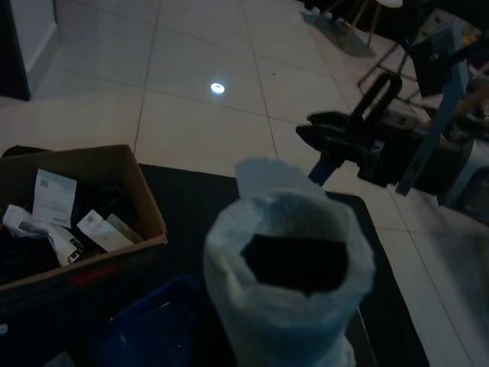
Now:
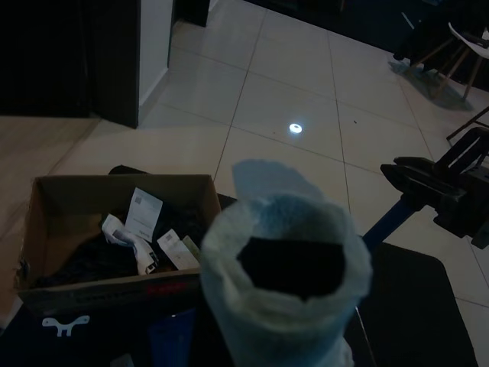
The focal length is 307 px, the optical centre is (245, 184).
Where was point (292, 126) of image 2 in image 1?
[213, 86]
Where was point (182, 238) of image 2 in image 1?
[106, 217]
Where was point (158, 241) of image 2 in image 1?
[78, 225]
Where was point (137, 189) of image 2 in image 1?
[40, 170]
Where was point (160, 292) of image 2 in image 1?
[91, 279]
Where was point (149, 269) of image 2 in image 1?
[72, 258]
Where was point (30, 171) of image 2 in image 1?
out of view
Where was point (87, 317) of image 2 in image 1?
[4, 326]
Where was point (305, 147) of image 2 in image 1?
[227, 105]
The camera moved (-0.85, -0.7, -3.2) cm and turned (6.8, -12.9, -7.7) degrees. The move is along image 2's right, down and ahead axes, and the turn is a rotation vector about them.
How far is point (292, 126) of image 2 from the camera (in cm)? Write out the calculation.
Match in image 1: (213, 86)
Lens distortion: small
Corrected for the turn = (213, 86) rotated by (-6.8, 12.9, 7.7) degrees = (293, 126)
Parallax in x = 293 - 292 = 1 px, too small to triangulate
Depth by eye: about 131.4 cm
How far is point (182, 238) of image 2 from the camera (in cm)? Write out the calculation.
Match in image 1: (106, 217)
Lens distortion: small
Corrected for the turn = (106, 217) rotated by (-6.8, 12.9, 7.7) degrees = (176, 237)
Parallax in x = 176 - 182 = -6 px, too small to triangulate
Depth by eye: about 75.1 cm
